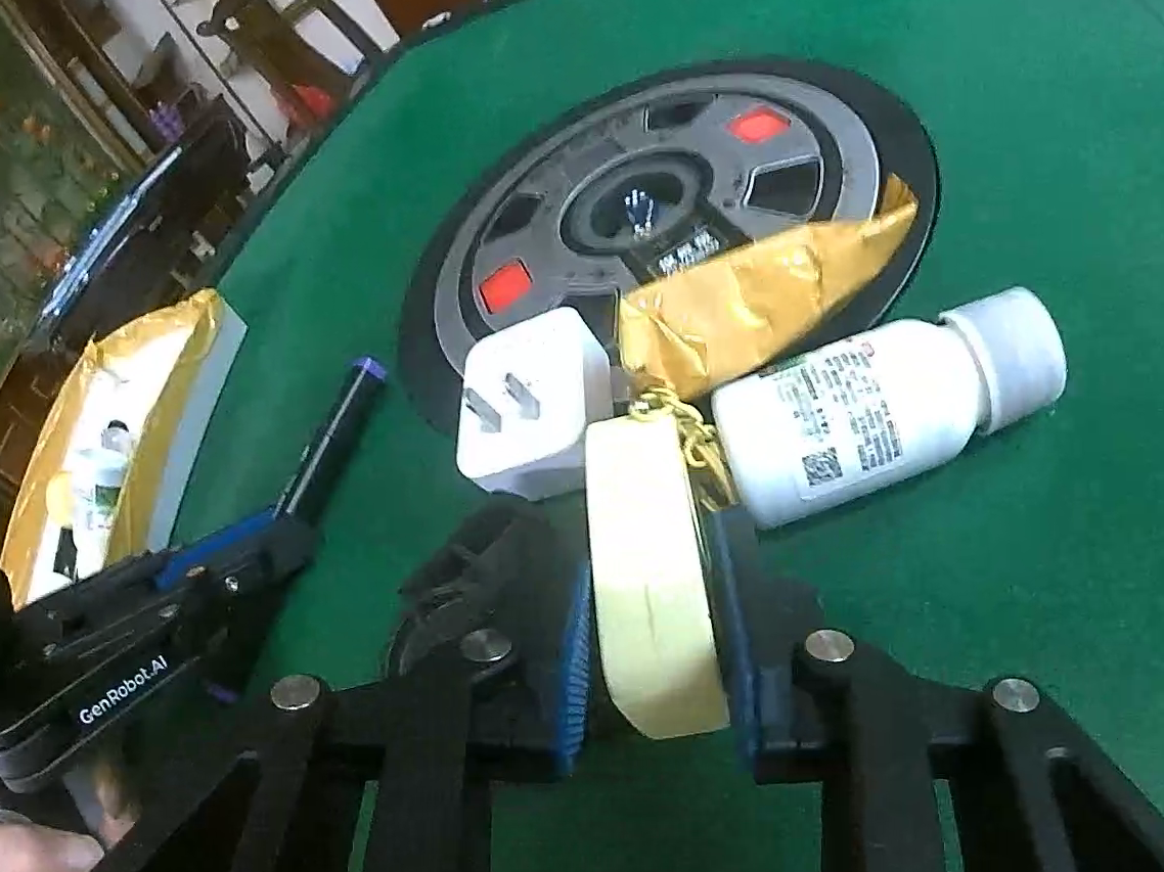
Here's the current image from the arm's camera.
Is the gold wrapper seen at x=696, y=329's width under 3 inches?
a: Yes
b: No
Answer:
a
Between the white bottle seen at x=878, y=408 and the gold wrapper seen at x=696, y=329, what's closest to the camera?
a: the gold wrapper
b: the white bottle
Answer:
b
Depth of the white plug adapter seen at x=537, y=380 from the viewer?
a: 2.1 inches
b: 4.5 inches
c: 3.1 inches
d: 6.6 inches
Answer:
d
